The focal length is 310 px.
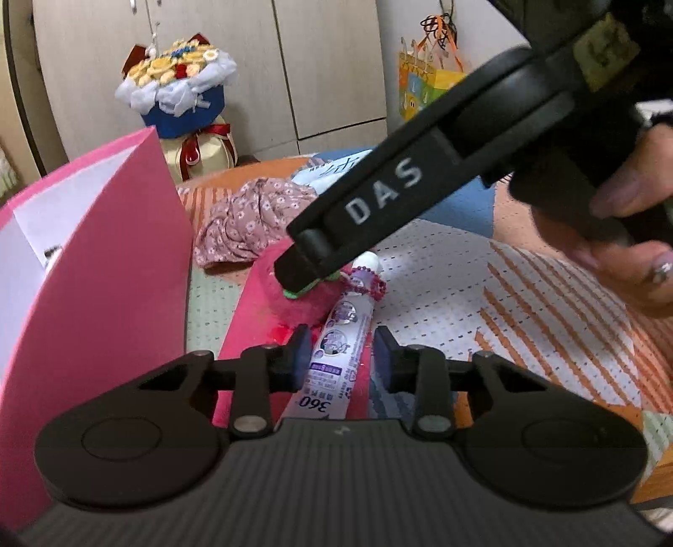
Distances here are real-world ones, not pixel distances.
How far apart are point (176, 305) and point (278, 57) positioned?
2.797 feet

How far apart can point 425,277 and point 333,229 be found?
141 millimetres

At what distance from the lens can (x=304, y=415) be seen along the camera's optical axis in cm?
13.0

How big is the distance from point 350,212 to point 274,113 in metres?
0.920

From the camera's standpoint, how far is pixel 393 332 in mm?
179

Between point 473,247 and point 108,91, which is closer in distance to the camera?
point 473,247

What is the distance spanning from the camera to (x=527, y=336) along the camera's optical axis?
162 mm

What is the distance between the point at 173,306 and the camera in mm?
181

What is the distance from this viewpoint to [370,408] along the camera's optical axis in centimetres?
14.4

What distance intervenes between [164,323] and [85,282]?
76mm

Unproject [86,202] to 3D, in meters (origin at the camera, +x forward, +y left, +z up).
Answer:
(0.221, 0.238, 0.054)

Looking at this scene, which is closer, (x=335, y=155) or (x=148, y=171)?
(x=148, y=171)

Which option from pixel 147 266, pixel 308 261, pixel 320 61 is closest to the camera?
pixel 308 261

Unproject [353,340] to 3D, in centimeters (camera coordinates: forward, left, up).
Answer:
(15.8, -0.7, -4.2)

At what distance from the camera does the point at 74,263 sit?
85 millimetres

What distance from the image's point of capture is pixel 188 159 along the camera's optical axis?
62.5cm

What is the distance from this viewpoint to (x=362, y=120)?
3.334ft

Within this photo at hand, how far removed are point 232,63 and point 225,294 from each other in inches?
23.16

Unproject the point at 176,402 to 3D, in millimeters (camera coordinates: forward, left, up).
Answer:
(61, 38, -34)

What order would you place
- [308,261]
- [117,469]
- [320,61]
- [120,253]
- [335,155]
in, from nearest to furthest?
[117,469]
[308,261]
[120,253]
[335,155]
[320,61]

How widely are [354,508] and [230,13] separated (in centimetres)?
97.7

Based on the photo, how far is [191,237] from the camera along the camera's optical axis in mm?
268

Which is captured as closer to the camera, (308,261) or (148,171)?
(308,261)
